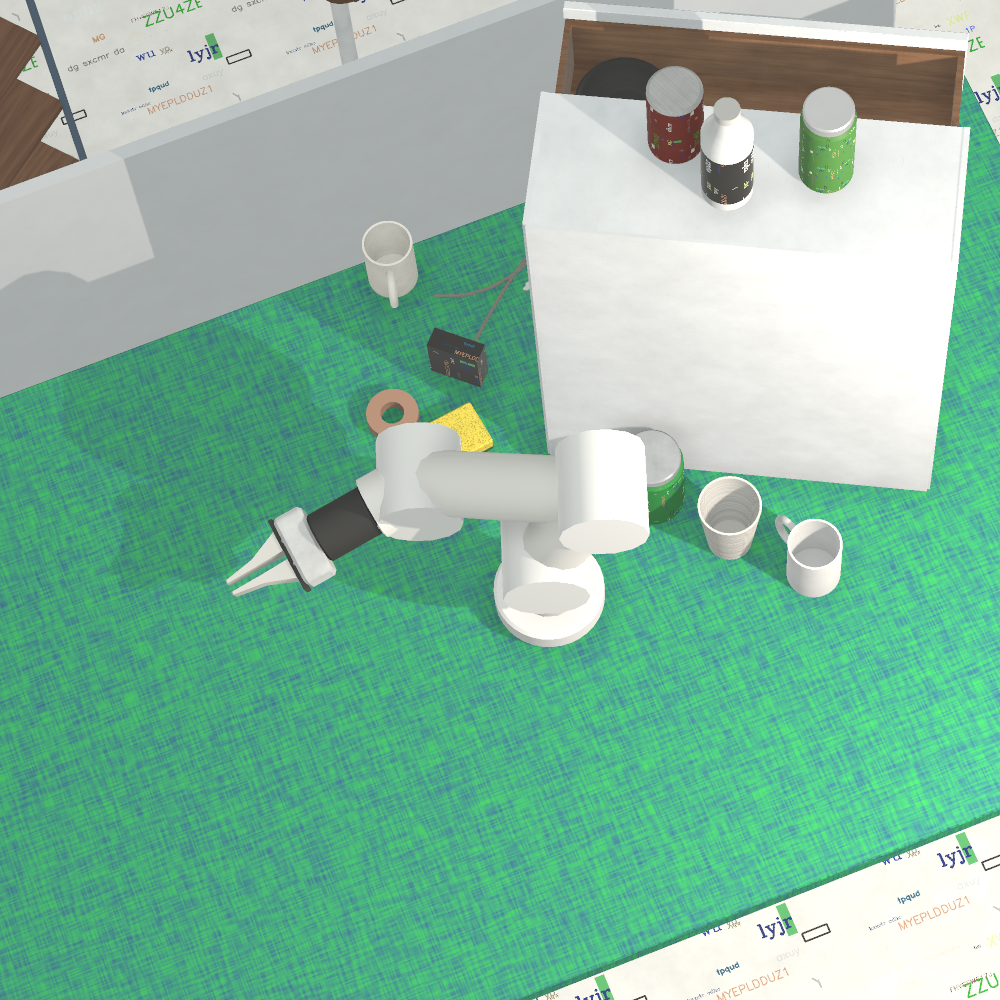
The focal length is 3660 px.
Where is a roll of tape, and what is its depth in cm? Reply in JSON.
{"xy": [389, 402], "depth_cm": 489.5}
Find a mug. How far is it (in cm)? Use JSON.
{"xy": [390, 260], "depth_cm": 499.5}
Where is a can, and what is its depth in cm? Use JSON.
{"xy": [674, 114], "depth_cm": 417.8}
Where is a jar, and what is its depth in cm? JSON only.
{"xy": [827, 140], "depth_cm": 414.1}
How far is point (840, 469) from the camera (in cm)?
478.9
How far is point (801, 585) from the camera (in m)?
4.74
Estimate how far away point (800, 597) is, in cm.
477.1
